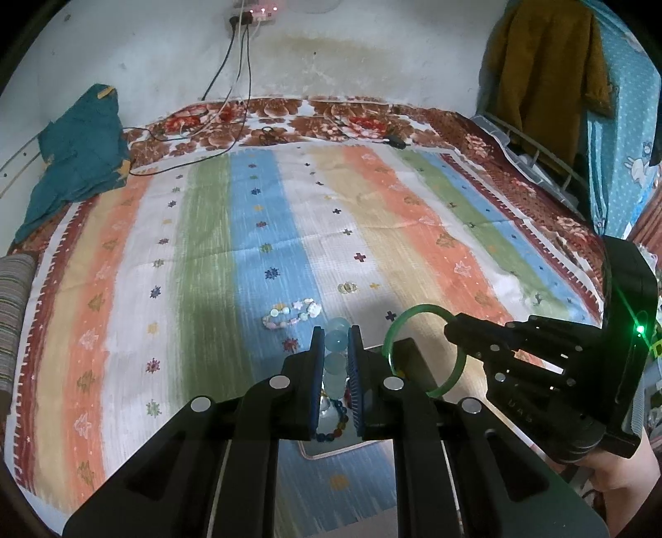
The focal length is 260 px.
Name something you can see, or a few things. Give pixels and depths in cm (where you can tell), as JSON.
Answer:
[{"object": "teal garment", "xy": [79, 153]}, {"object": "pale blue bead bracelet", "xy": [336, 355]}, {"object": "tray", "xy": [331, 448], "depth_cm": 22.3}, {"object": "striped pillow", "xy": [12, 315]}, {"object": "striped cloth", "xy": [207, 268], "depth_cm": 36.0}, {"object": "pastel charm bracelet", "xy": [292, 315]}]

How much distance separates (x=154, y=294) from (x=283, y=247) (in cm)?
22.3

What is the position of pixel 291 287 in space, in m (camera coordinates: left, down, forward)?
(0.062, 0.021, 0.361)

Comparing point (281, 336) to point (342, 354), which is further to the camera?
point (281, 336)

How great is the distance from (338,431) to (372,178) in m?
0.552

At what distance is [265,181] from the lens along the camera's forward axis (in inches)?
21.04

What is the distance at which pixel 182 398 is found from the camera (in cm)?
22.6

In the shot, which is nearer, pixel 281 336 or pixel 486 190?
pixel 281 336

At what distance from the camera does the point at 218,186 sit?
504 mm

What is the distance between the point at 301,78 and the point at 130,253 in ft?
2.861

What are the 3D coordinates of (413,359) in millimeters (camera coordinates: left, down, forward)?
(-84, 91, 251)

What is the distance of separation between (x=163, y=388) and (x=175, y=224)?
1.026 ft

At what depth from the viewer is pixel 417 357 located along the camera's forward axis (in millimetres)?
250

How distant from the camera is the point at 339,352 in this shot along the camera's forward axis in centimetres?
12.1

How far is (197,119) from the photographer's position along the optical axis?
2.310 feet

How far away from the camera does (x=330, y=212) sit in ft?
1.572

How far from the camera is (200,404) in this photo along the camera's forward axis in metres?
0.062

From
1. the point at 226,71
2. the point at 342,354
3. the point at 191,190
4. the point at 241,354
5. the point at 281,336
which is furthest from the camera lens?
the point at 226,71
